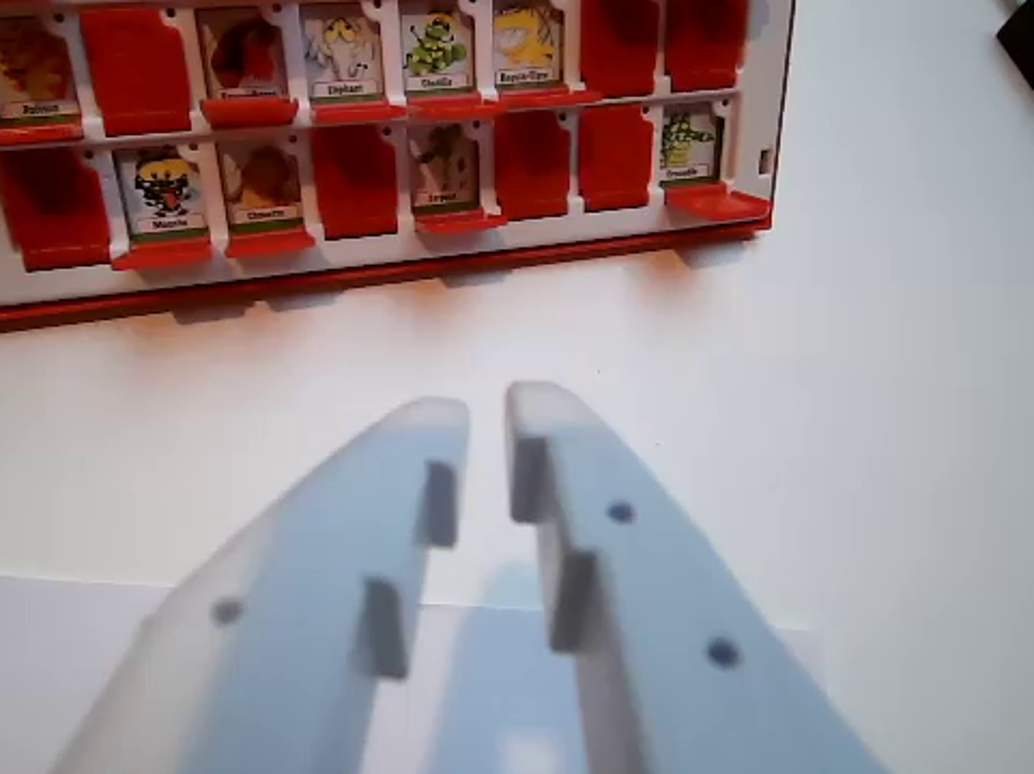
**To guide a person at the camera from the open yellow-figure card at column 527, row 41 to the open white-figure card at column 345, row 52, do I say go left or right?
A: left
B: right**
A: left

**Does nudging the open white-figure card at column 345, row 52 toward the right edge of the picture mean closing in on the open yellow-figure card at column 527, row 41 sideways?
A: no
B: yes**
B: yes

